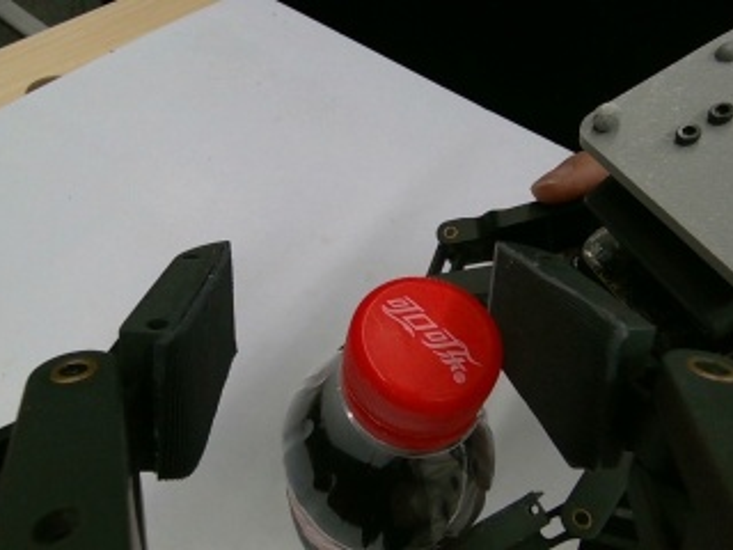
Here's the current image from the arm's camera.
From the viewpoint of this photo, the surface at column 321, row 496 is 5.2in away.
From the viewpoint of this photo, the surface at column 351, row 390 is 4.0in away.
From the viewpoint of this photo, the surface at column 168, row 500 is 9.6in away.
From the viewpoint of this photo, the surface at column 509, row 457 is 11.9in away.
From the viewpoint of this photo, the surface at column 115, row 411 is 2.4in away.
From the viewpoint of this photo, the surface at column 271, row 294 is 12.8in away.
